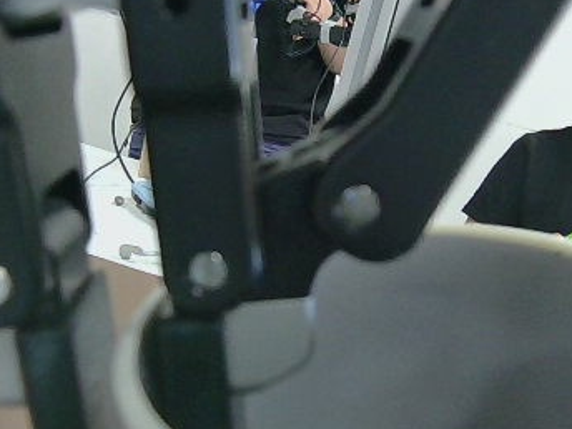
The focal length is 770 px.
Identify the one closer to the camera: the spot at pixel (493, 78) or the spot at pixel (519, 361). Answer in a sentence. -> That's the spot at pixel (493, 78).
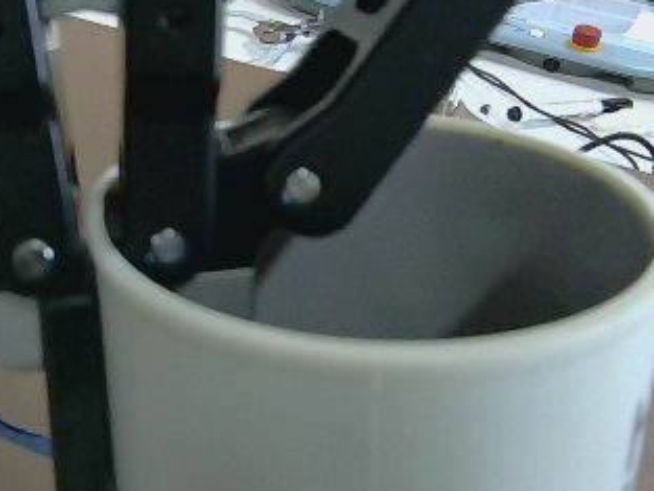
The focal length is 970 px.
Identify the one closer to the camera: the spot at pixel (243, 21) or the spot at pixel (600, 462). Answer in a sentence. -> That's the spot at pixel (600, 462).
